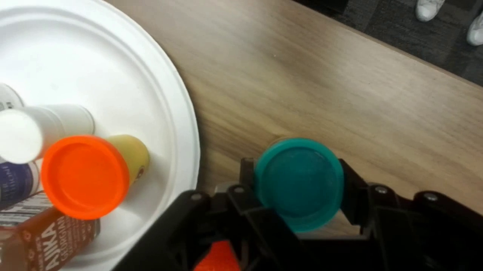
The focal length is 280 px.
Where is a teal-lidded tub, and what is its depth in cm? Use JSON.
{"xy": [300, 190], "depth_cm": 15.0}
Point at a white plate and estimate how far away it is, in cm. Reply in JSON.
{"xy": [113, 75], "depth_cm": 20.4}
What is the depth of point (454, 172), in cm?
20.4
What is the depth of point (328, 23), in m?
0.192
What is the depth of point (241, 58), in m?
0.199
